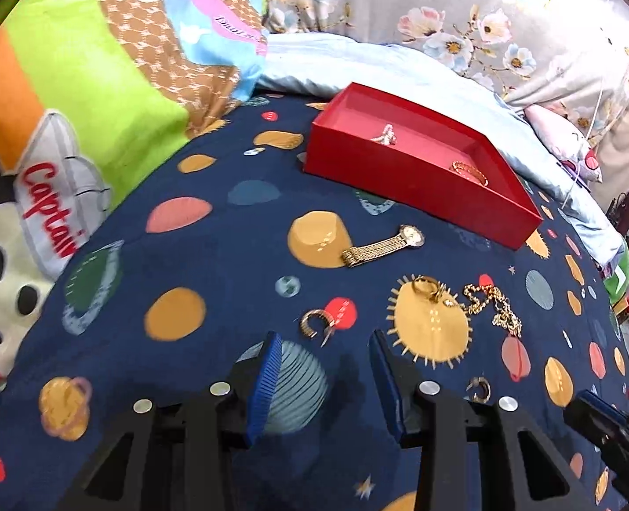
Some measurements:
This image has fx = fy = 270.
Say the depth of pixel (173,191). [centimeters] 19.7 centimeters
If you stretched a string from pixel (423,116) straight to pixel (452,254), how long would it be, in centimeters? 28.0 centimeters
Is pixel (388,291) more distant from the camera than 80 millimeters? yes
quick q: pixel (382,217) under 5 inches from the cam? no
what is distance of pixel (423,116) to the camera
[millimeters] 368 millimeters
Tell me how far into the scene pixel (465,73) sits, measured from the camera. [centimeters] 87.5 centimeters
